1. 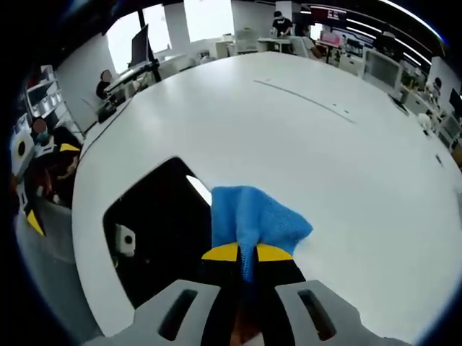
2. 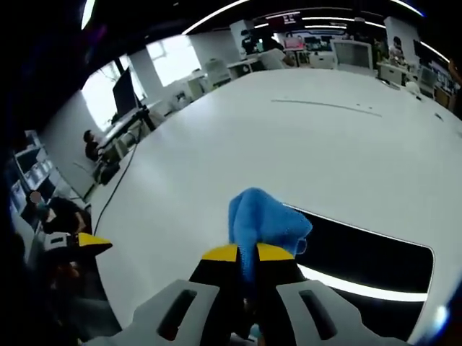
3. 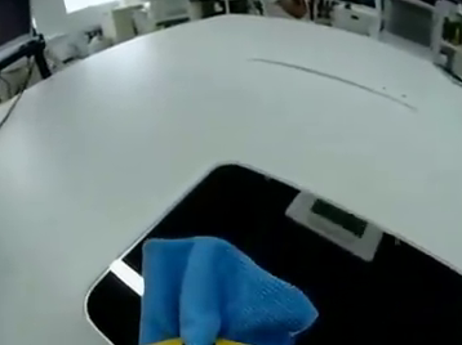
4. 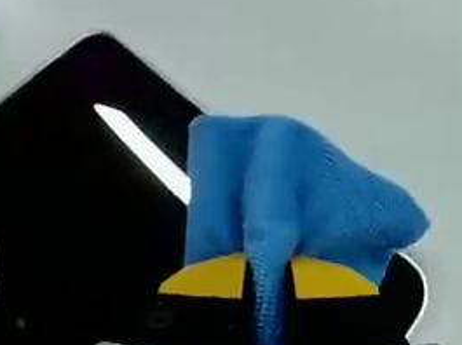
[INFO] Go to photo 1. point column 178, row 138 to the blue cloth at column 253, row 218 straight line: 19.3cm
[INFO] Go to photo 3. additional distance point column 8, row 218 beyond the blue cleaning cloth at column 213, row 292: 7.9cm
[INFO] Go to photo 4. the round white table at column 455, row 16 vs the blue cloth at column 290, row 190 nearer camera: the blue cloth
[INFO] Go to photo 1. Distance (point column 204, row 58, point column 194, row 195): 496.9cm
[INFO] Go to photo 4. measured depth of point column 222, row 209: 13.3cm
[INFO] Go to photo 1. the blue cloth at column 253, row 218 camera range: 11.7cm
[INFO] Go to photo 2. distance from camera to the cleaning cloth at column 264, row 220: 11.4cm
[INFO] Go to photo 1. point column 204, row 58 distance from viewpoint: 344.6cm
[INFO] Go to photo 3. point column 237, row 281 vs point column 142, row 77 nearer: point column 237, row 281
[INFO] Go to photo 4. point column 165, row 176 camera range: 15.8cm
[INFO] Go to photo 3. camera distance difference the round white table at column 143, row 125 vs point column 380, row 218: 10.6cm
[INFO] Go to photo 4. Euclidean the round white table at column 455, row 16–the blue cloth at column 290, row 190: 17.3cm
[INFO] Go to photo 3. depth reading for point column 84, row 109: 35.0cm
